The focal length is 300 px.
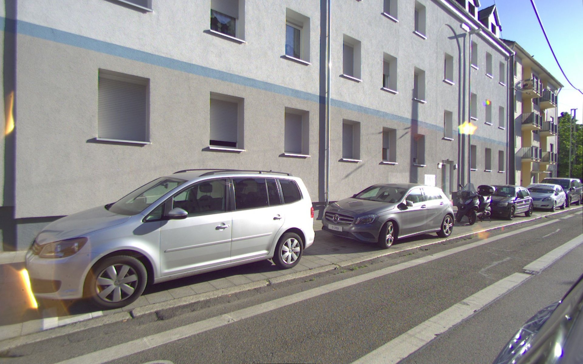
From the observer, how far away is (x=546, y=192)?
54.5ft

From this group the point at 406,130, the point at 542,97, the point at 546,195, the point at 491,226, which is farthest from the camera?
the point at 542,97

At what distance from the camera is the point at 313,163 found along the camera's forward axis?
33.9 ft

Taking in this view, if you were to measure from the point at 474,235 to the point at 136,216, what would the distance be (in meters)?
9.00

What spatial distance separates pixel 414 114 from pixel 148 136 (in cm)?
1185

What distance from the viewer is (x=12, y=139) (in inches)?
224

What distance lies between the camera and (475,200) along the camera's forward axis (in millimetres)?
10939

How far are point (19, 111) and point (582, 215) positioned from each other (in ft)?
70.0

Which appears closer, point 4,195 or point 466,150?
point 4,195

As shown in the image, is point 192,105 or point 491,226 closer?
point 192,105

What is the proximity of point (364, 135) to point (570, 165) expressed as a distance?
4135 cm

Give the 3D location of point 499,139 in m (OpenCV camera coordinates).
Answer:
(14.79, -2.60, 21.06)

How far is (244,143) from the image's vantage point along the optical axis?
28.5ft

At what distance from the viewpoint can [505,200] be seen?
40.8 feet

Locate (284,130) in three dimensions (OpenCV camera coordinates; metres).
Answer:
(-0.10, -1.53, 9.99)

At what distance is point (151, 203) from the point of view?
12.7ft

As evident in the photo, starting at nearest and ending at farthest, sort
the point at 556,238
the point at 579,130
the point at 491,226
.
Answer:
the point at 556,238 → the point at 491,226 → the point at 579,130

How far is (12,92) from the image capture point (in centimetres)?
567

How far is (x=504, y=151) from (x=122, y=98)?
24764 millimetres

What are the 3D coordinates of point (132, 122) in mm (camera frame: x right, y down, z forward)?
(-3715, -1287, 7205)

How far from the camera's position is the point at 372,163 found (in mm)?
12330

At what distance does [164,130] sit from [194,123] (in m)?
0.79

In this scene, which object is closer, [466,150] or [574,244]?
[574,244]
